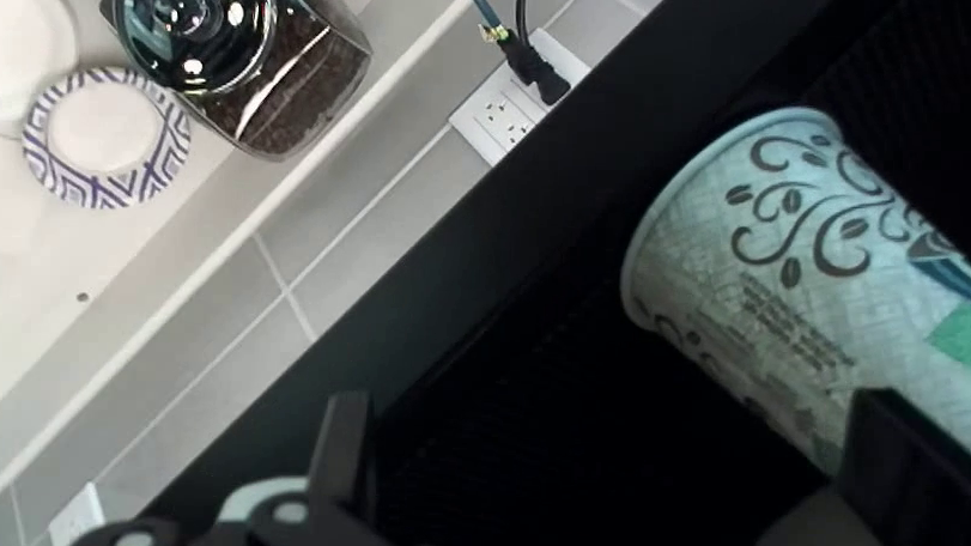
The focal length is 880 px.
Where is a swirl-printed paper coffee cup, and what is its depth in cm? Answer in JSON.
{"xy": [796, 279], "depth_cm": 22.9}
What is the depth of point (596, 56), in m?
0.733
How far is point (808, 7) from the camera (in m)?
0.250
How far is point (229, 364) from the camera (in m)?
0.831
